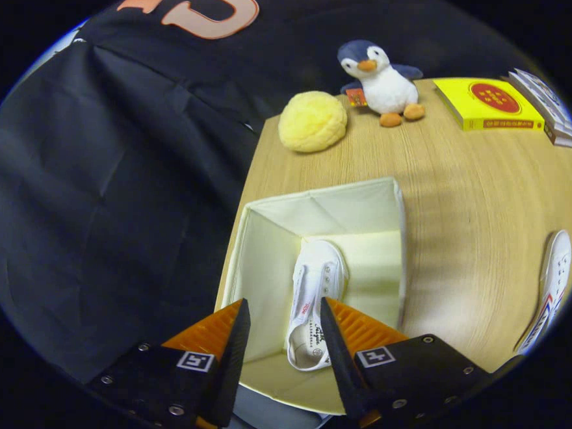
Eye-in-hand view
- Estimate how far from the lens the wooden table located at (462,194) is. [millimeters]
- 259 millimetres
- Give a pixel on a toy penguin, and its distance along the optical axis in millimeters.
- (382,82), 307 millimetres
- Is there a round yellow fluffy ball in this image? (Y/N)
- Y
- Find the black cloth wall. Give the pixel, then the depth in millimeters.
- (104,188), 593 millimetres
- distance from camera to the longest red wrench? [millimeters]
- Not in the image
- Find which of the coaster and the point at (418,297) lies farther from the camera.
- Not in the image
